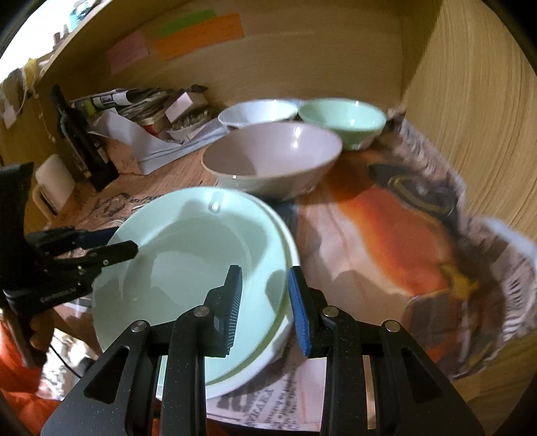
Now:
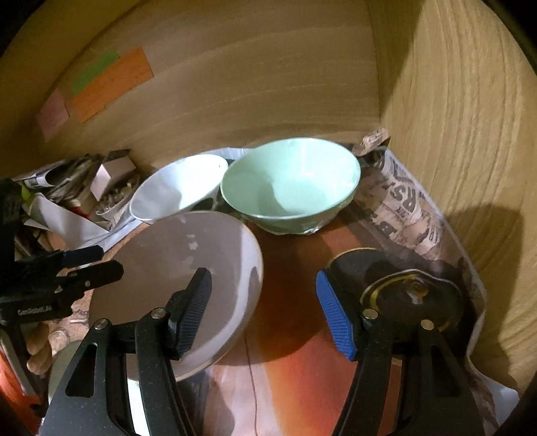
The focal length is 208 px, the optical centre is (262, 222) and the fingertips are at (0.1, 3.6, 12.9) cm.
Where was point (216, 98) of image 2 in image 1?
[290, 63]
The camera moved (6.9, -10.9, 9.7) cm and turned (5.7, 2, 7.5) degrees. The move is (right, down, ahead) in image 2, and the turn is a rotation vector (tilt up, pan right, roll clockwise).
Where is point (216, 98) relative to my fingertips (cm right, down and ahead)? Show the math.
In image 1: (290, 63)
Lens distortion: too large to triangulate
Depth by eye ≈ 25.2 cm
Right of the camera ≈ -6.5 cm
Down from the camera ≈ -17.7 cm
From the fingertips = (right, down, depth) - fingertips = (-6.5, -17.7, 25.2) - (0.1, 3.6, 12.9) = (-6.6, -21.3, 12.3) cm
Between the fingers? no
